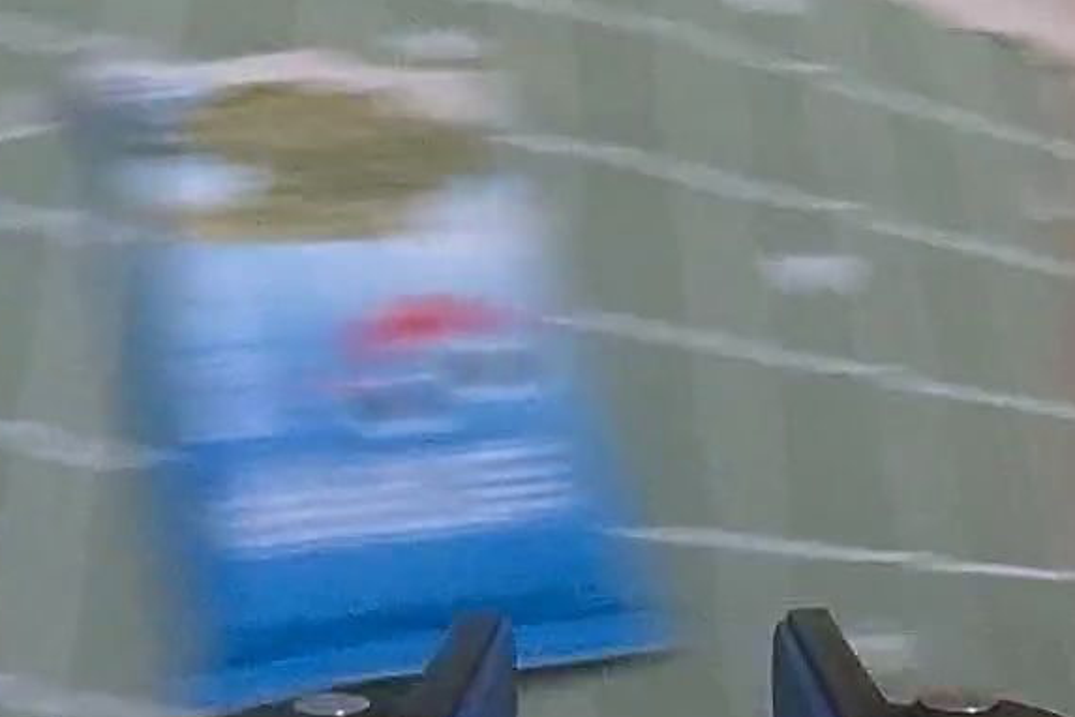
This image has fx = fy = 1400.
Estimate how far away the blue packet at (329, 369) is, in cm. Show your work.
Real span ≈ 9.2 cm
Endpoints: (127, 424), (554, 310)
Span in the image = √((554 − 127)² + (424 − 310)²) = 442 px
Distance from the camera = focal length × real span / span in the image = 1400 × 9.2 / 442 = 29.1 cm
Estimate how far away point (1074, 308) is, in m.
0.392
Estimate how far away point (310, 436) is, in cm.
25.5
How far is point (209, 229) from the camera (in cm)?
26.9
